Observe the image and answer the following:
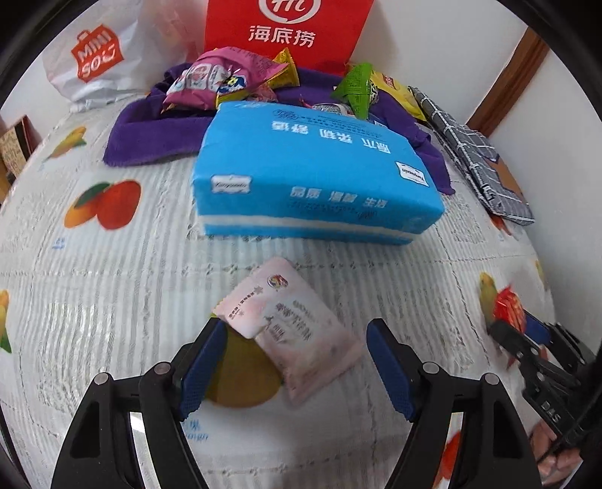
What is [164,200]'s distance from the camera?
15.0 cm

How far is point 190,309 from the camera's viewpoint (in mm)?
121

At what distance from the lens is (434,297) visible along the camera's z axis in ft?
0.534

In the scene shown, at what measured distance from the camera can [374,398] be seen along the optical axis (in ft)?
0.374

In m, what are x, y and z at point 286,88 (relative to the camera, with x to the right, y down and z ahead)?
(-0.015, -0.253, 0.269)

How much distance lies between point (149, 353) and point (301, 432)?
9.3 centimetres

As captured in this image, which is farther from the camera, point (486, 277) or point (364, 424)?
point (486, 277)

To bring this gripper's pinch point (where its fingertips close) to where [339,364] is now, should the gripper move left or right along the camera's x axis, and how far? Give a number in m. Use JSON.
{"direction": "right", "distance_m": 0.022}

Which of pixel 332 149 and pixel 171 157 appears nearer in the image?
pixel 332 149

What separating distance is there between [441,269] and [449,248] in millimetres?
36

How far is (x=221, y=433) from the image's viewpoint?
8.9 centimetres

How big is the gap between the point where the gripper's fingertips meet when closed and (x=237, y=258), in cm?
5.4

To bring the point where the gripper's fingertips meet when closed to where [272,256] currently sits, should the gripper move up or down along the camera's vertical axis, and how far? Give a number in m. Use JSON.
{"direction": "up", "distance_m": 0.038}

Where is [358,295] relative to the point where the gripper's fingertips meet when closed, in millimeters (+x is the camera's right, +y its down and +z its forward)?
(41, -12, 18)

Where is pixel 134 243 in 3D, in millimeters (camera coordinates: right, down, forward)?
(-112, -13, 130)

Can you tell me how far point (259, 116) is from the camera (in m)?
0.121

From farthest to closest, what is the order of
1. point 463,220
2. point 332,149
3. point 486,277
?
point 463,220
point 486,277
point 332,149

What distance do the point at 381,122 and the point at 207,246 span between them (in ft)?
0.871

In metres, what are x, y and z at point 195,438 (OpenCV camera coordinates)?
(-0.052, 0.091, 0.084)

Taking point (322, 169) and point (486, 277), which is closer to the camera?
point (322, 169)

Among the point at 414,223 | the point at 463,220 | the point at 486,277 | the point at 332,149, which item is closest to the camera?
the point at 332,149

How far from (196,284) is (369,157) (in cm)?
13.0

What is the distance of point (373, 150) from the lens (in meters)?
0.130

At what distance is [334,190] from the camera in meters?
0.113

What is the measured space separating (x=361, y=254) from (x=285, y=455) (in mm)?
140

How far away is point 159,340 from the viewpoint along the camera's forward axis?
0.356ft

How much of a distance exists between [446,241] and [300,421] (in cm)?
20.6
